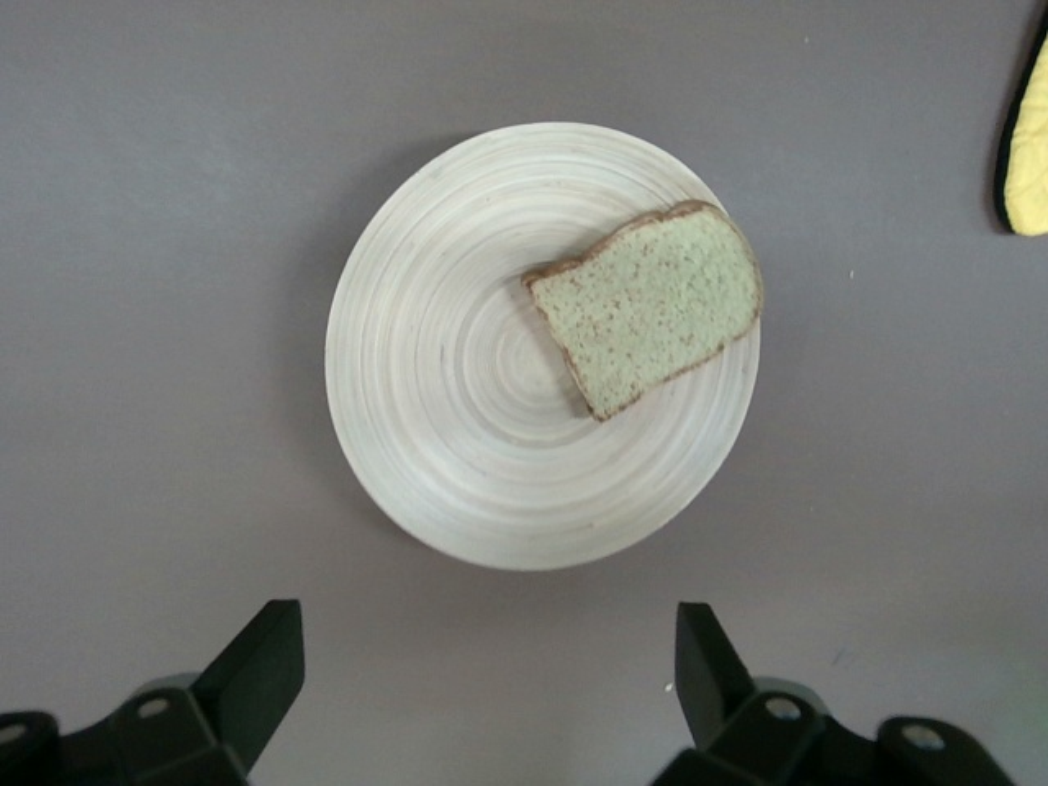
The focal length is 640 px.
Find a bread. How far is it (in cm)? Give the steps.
Location: (667, 290)
Endpoints: (563, 348), (750, 251)
Size in the image = √((750 - 563)² + (348 - 251)²) = 211 px
Actual size ≈ 14.0 cm
Depth = focal length × actual size / size in the image = 640 × 14.0 / 211 = 42.5 cm
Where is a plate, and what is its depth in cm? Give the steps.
Location: (467, 433)
Endpoints: (470, 140), (605, 555)
Size in the image = √((605 - 470)² + (555 - 140)²) = 436 px
Actual size ≈ 30.3 cm
Depth = focal length × actual size / size in the image = 640 × 30.3 / 436 = 44.5 cm
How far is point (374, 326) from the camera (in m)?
0.40
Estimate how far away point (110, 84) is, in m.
0.35
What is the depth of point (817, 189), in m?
0.49
